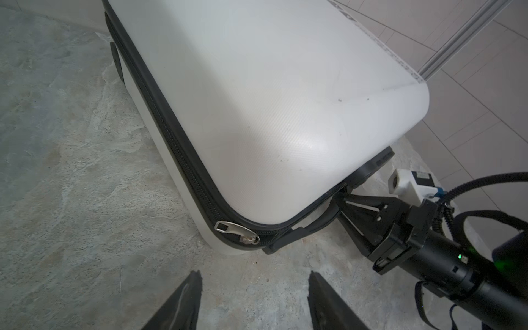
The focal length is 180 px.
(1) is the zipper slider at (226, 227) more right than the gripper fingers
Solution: No
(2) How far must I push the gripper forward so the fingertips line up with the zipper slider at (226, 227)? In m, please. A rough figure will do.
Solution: 0.05 m
